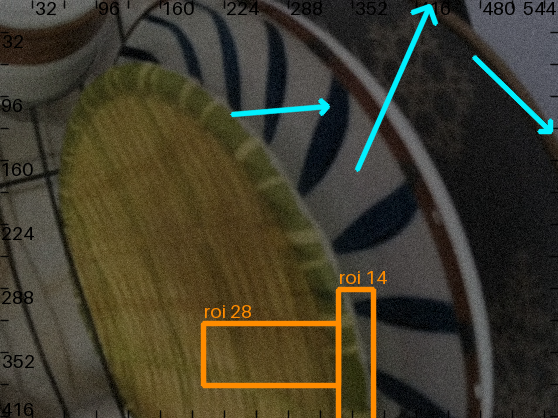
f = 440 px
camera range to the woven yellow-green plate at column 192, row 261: 15.4 cm
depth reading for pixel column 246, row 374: 14.5 cm
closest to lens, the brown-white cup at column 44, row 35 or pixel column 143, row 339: The brown-white cup at column 44, row 35
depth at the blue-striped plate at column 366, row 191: 9.5 cm
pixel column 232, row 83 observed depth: 12.4 cm
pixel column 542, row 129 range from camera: 8.0 cm
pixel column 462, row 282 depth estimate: 7.4 cm
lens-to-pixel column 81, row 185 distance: 18.4 cm
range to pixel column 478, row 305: 7.4 cm
